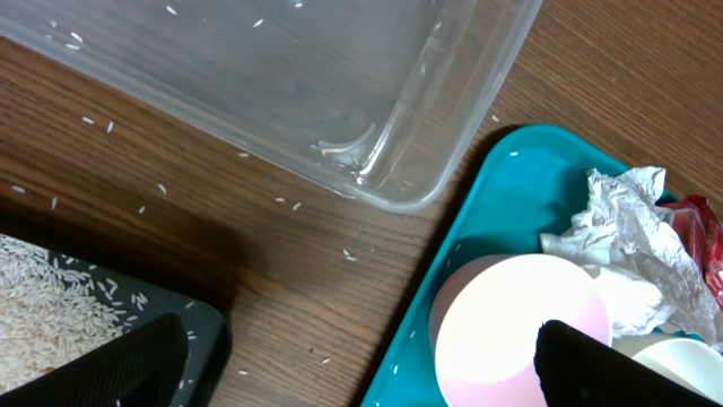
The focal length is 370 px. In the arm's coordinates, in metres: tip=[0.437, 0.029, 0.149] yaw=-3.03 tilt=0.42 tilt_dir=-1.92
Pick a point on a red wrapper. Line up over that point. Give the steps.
Red wrapper: at (696, 224)
Spot straight below the gripper: (315, 235)
Offset right in the picture ≈ 0.260 m
Offset up in the picture ≈ 0.010 m
Picture right, in the arm's axes = (cos(yaw), sin(yaw)) = (cos(-3.03), sin(-3.03)) = (-0.994, -0.111)
Picture up, in the arm's axes = (-sin(yaw), cos(yaw)) = (0.111, -0.994)
Move = offset right × picture right + offset up × picture up = 0.260 × (-0.994, -0.111) + 0.010 × (0.111, -0.994) = (-0.257, -0.039) m
New position = tip + move = (0.437, 0.029) + (-0.257, -0.039) = (0.180, -0.010) m
Length of the move = √((-0.257)² + (-0.039)²) = 0.260 m
Lined up before the move (within 0.02 m)? 0.260 ≥ 0.02, so no
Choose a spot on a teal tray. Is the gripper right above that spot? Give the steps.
Teal tray: at (528, 192)
Spot straight below the gripper: (315, 235)
Offset right in the picture ≈ 0.152 m
Offset up in the picture ≈ 0.029 m
Picture right, in the arm's axes = (cos(yaw), sin(yaw)) = (cos(-3.03), sin(-3.03)) = (-0.994, -0.111)
Picture up, in the arm's axes = (-sin(yaw), cos(yaw)) = (0.111, -0.994)
Move = offset right × picture right + offset up × picture up = 0.152 × (-0.994, -0.111) + 0.029 × (0.111, -0.994) = (-0.148, -0.046) m
New position = tip + move = (0.437, 0.029) + (-0.148, -0.046) = (0.289, -0.017) m
Length of the move = √((-0.148)² + (-0.046)²) = 0.155 m
Lined up (within 0.02 m)? 0.155 ≥ 0.02, so no
